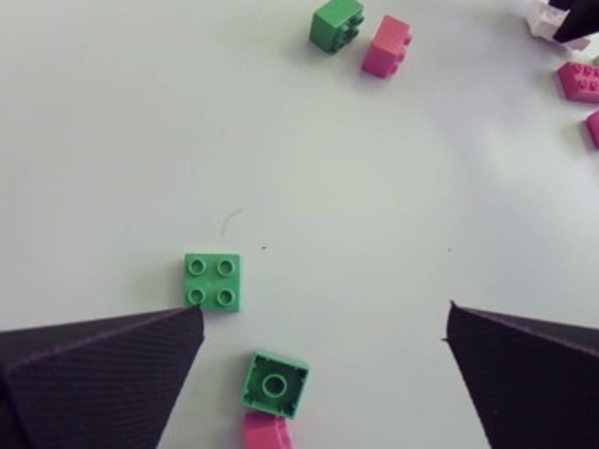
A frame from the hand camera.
Q1. How much extra distance from the camera does the spot at (482, 0) have compared with the spot at (7, 142)? Give it in inches. No need to be exact. Format: JSON
A1. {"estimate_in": 2}

Q2. How far off is the spot at (168, 429) from whoever took this picture? Give it in inches. No need to be exact. Format: JSON
A2. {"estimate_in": 8}

Q3. Does the spot at (361, 436) or the spot at (290, 11) sit farther from the camera? Format: JSON
A3. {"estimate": "spot at (290, 11)"}

Q4. camera to the spot at (485, 323) distance pls
Give it in inches. No need to be exact. Format: JSON
A4. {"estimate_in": 3}

Q5. Depth reading at the spot at (16, 309)? Give it in inches. No need to be exact. Format: JSON
A5. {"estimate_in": 8}

